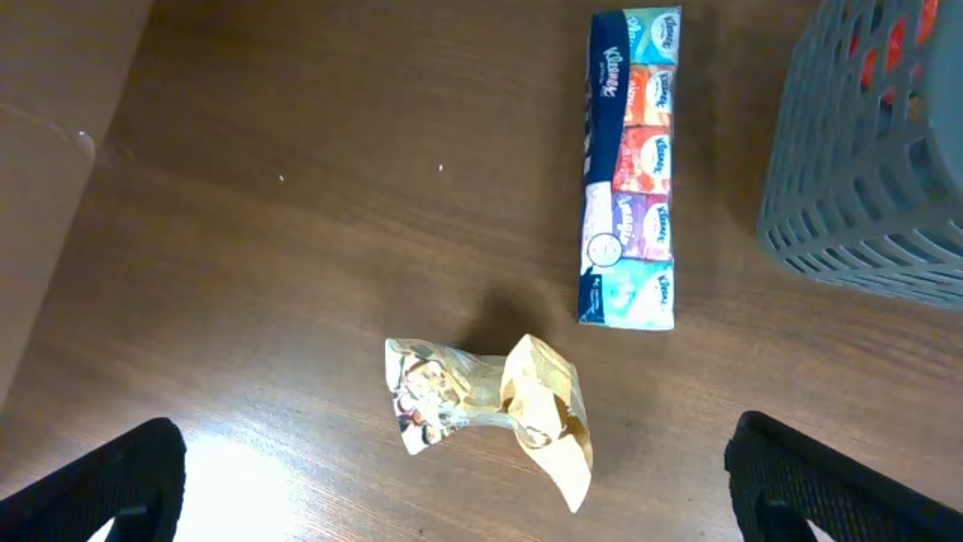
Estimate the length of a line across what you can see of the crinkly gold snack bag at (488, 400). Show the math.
True size ~ 16.5 cm
Opposite edges: (385, 363), (590, 437)
Apparent size = sqrt((590 - 385)**2 + (437 - 363)**2) = 218 px
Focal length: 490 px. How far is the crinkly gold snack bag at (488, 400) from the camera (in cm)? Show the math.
Depth = focal length * true size / apparent size = 490 * 16.5 / 218 = 37.1 cm
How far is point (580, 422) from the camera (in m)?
0.355
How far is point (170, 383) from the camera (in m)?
0.485
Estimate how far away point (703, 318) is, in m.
0.424
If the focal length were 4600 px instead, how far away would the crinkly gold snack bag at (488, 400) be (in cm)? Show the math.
Depth = focal length * true size / apparent size = 4600 * 16.5 / 218 = 348.2 cm
